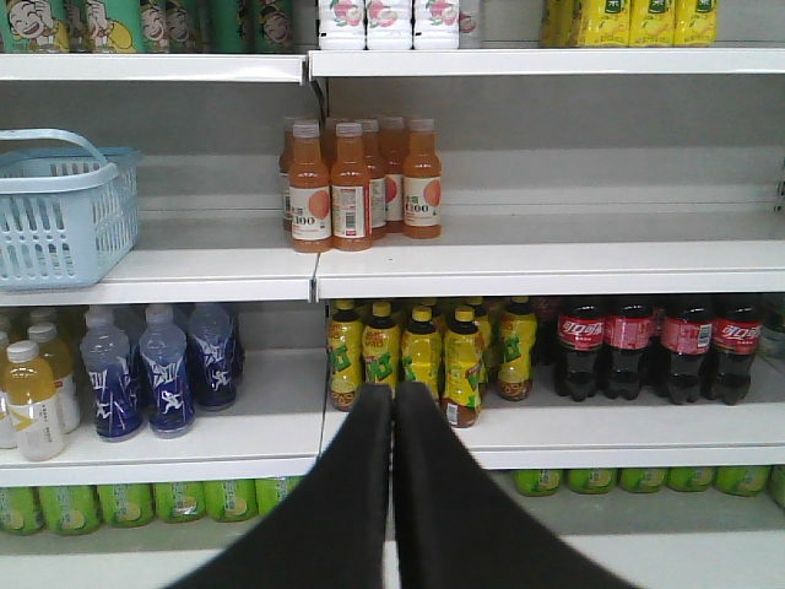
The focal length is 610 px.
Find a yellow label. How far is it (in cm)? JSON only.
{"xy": [461, 355], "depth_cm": 98.6}
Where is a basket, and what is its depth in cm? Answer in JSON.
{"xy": [69, 211], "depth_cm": 77.3}
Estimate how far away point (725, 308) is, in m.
1.05
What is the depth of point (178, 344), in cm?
98.0
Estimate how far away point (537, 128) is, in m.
1.16
